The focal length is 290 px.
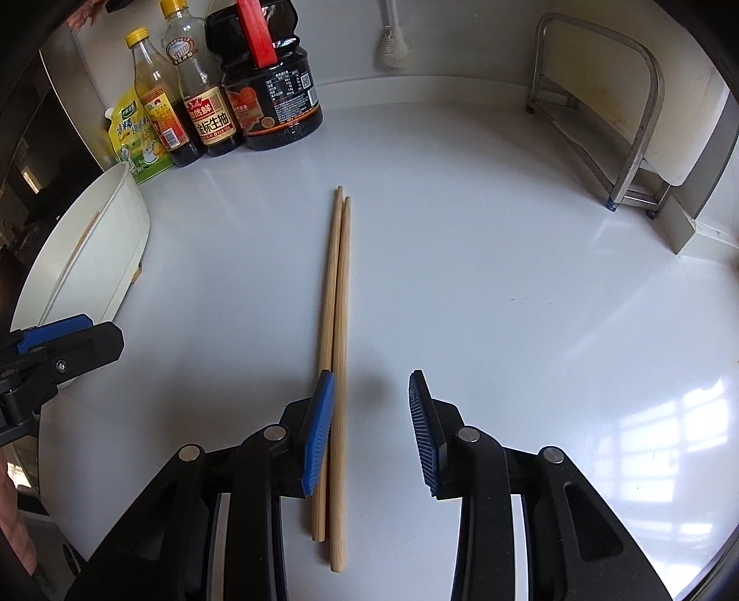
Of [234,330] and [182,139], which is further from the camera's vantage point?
[182,139]

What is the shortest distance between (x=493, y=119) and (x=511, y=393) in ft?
1.06

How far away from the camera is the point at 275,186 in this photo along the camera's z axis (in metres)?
0.23

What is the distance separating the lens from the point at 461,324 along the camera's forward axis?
15.1cm

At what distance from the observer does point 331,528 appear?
10.5 cm

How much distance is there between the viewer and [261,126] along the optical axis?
0.24 metres

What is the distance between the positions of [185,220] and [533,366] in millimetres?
323

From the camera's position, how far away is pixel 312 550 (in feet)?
0.34

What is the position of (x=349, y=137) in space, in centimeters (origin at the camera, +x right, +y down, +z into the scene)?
(-2.3, -19.0, 26.2)

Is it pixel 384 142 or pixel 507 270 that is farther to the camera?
pixel 384 142

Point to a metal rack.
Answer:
[614, 120]

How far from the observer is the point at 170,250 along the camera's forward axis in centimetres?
21.8

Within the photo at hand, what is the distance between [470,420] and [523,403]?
0.099 ft

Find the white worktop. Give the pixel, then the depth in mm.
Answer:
[508, 301], 154 mm

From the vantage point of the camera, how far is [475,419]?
127 mm

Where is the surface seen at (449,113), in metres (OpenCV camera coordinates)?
(0.096, -0.248, 0.276)

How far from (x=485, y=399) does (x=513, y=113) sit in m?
0.37

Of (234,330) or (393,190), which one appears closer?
(234,330)

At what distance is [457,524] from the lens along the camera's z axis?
0.10 metres
